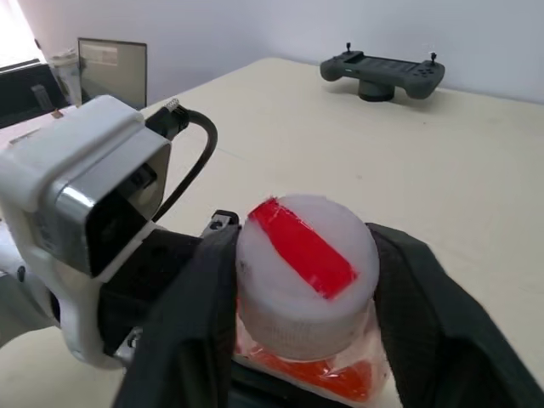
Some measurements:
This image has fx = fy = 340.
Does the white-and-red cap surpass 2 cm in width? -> Yes
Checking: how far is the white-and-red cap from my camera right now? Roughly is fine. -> 8 cm
